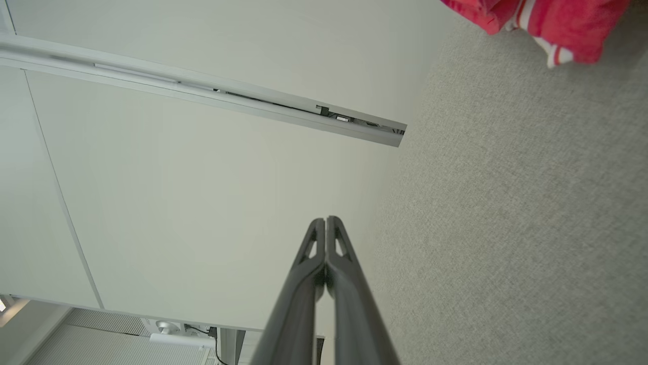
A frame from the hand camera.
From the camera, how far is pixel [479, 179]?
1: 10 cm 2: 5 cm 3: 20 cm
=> 3
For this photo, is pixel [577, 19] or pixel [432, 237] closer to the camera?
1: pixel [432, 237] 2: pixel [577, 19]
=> 2
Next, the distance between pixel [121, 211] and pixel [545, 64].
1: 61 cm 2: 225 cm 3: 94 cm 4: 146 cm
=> 3
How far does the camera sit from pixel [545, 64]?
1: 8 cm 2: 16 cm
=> 2
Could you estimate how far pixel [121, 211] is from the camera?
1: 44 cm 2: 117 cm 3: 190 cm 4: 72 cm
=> 4
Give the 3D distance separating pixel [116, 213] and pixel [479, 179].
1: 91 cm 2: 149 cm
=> 1
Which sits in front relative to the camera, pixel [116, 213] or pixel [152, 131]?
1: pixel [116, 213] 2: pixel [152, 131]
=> 2
